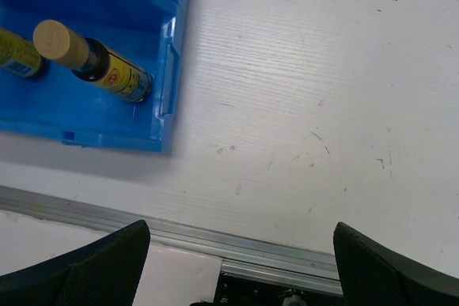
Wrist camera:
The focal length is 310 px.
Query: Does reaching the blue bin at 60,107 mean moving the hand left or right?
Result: left
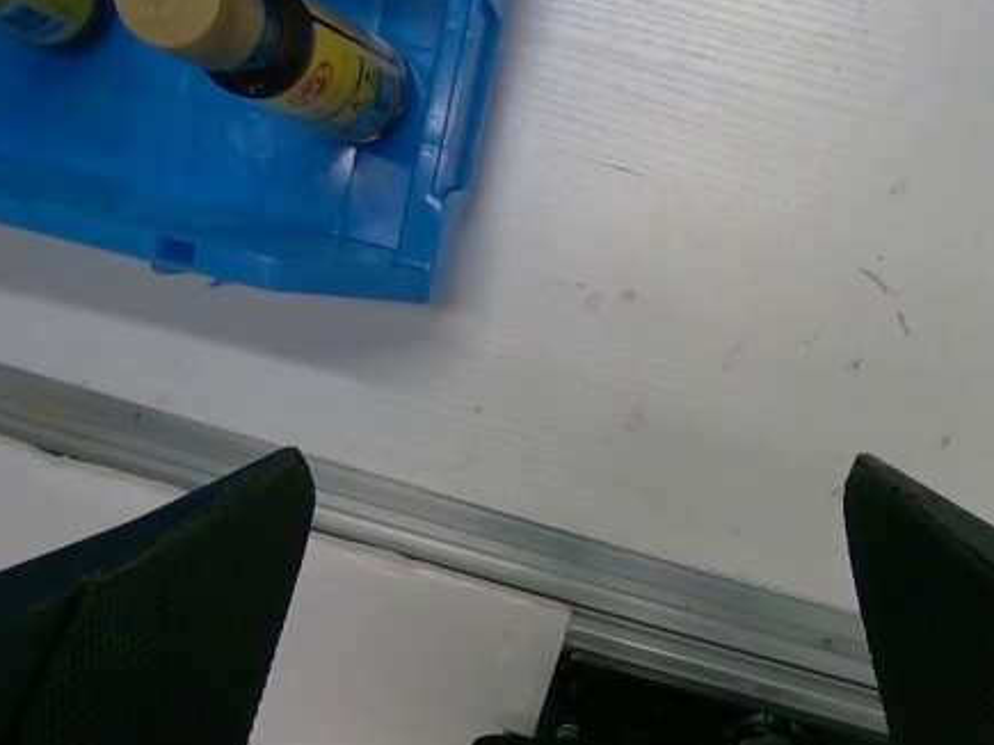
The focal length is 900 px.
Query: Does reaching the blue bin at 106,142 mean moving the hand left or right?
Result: left
